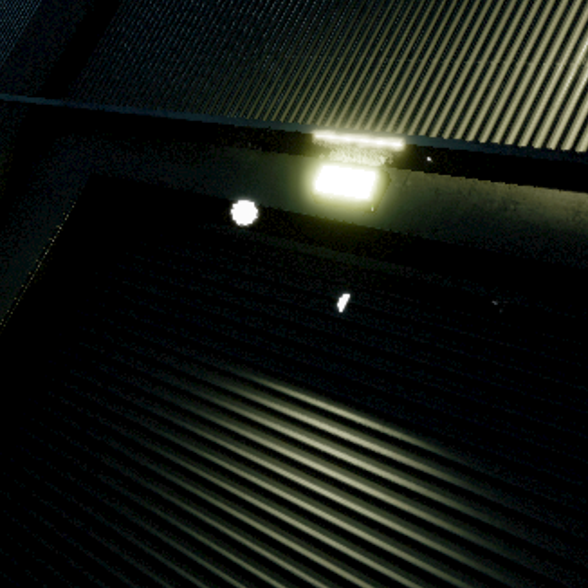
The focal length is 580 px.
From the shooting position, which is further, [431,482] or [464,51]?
[464,51]

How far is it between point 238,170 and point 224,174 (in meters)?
0.13

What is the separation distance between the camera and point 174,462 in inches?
165

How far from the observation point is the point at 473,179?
13.7ft

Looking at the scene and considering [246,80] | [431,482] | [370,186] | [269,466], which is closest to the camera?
[431,482]

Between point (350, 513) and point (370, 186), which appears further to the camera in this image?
point (370, 186)

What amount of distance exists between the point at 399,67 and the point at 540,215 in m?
1.71

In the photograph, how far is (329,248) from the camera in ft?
15.7

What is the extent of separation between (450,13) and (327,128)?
53.4 inches

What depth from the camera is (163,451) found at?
168 inches

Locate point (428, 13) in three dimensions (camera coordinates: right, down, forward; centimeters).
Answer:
(95, -204, 506)

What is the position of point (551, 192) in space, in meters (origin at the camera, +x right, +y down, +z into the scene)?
(1.52, -0.56, 3.96)

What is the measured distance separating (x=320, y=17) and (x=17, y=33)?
4.12 metres

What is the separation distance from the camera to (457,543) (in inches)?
133

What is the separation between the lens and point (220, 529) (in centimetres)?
382

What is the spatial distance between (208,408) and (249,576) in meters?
1.30

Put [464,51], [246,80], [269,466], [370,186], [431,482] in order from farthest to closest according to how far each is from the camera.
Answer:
[246,80] → [464,51] → [370,186] → [269,466] → [431,482]

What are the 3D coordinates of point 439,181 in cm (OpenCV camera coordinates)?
(93, -70, 427)

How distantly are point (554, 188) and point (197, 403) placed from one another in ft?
9.02

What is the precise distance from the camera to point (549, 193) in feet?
13.0

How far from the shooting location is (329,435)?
3.94m

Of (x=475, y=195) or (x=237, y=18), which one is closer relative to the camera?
(x=475, y=195)

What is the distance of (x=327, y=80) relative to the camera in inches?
200
